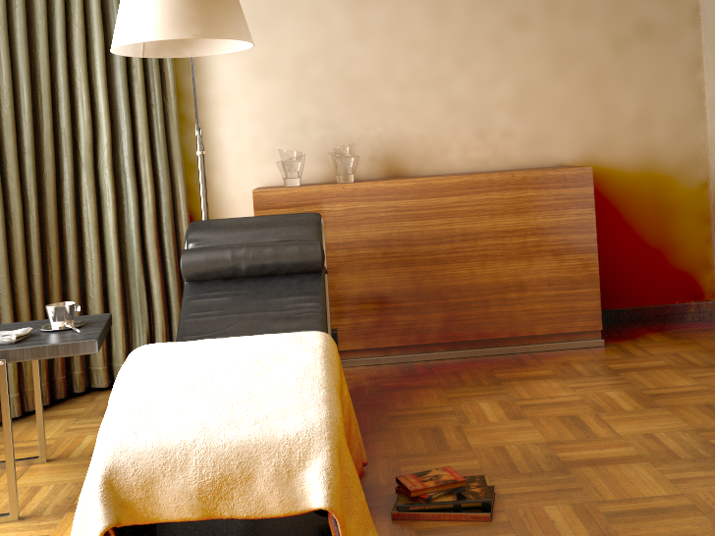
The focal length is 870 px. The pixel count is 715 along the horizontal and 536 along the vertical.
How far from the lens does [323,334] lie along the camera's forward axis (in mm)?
2626

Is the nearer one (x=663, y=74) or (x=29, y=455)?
(x=29, y=455)

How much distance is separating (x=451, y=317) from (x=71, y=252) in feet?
5.99

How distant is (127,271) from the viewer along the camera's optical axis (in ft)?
13.9

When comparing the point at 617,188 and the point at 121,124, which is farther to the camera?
the point at 617,188

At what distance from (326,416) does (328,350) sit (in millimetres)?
303

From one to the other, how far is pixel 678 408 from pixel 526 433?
2.03 feet

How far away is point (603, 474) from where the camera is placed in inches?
108

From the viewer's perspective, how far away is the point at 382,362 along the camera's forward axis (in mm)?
4322

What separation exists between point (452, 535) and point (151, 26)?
167 centimetres

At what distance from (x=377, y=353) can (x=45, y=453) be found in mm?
1659

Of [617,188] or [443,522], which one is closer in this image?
[443,522]

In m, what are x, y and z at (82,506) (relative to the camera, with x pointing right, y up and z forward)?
(-0.67, -0.58, 2.21)

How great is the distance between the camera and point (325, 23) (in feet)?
14.8

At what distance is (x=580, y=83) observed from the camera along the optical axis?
461 cm

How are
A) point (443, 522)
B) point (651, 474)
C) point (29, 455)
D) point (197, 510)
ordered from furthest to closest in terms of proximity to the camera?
point (29, 455) → point (651, 474) → point (443, 522) → point (197, 510)

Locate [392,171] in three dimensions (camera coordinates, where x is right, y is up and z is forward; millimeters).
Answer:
(188, 520, 4635)

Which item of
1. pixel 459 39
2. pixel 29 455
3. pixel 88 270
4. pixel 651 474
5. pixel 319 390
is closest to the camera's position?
pixel 319 390

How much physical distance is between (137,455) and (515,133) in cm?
305

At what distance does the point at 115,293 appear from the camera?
164 inches

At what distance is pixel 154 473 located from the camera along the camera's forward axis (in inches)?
85.4

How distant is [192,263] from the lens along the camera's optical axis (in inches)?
136

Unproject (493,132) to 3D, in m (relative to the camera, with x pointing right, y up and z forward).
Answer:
(0.74, 0.73, 4.63)
